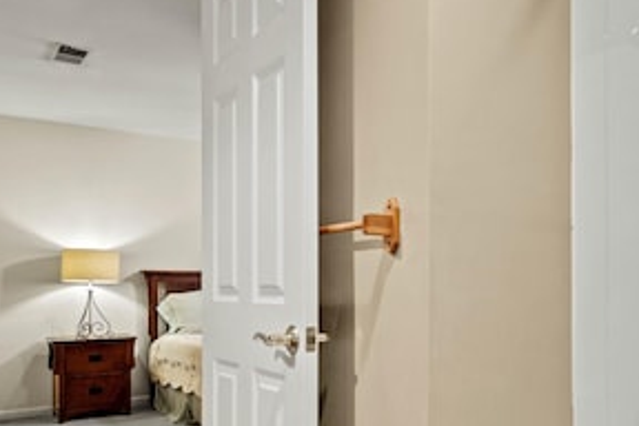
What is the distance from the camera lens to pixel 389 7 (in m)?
1.74

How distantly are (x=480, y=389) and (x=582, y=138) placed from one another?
715mm

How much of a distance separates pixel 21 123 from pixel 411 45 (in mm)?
5472

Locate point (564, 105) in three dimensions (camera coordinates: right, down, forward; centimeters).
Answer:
(63, -28, 178)

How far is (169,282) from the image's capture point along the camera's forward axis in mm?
6790

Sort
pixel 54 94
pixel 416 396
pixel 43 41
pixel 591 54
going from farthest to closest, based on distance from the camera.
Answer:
pixel 54 94 → pixel 43 41 → pixel 591 54 → pixel 416 396

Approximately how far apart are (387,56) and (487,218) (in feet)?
1.49

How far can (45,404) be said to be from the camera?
6.34 m

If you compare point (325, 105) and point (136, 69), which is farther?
point (136, 69)

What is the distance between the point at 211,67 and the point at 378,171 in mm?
869

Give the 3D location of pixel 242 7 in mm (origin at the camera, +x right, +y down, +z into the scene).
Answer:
(-196, -572, 2160)

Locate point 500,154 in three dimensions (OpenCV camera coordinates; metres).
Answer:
(0.43, -0.14, 1.66)

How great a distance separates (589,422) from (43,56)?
156 inches

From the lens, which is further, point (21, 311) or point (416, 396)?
point (21, 311)

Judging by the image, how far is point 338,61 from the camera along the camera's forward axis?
1.96 meters

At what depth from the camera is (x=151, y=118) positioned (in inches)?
245

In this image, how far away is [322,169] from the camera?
2011mm

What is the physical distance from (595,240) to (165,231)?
555cm

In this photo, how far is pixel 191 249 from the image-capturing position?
6968 millimetres

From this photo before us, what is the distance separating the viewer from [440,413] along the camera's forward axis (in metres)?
1.52

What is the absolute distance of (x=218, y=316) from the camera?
88.3 inches

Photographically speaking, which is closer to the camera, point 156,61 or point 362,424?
point 362,424

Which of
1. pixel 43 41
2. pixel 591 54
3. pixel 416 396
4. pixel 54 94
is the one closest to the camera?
pixel 416 396
